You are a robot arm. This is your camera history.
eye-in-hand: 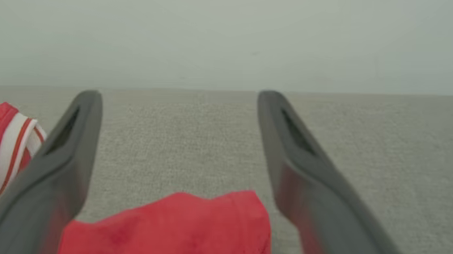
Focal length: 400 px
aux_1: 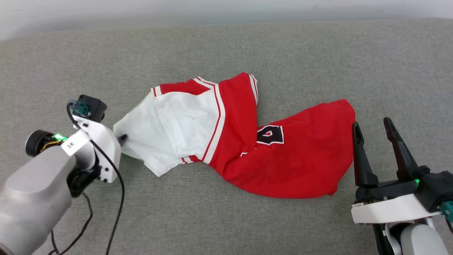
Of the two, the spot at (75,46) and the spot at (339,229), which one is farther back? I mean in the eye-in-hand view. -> The spot at (75,46), it's more distant.
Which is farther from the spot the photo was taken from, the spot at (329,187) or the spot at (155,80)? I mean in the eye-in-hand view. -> That's the spot at (155,80).
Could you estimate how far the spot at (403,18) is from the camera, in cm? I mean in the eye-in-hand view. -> Its depth is about 54 centimetres.
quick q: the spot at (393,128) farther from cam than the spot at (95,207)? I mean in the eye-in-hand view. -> yes
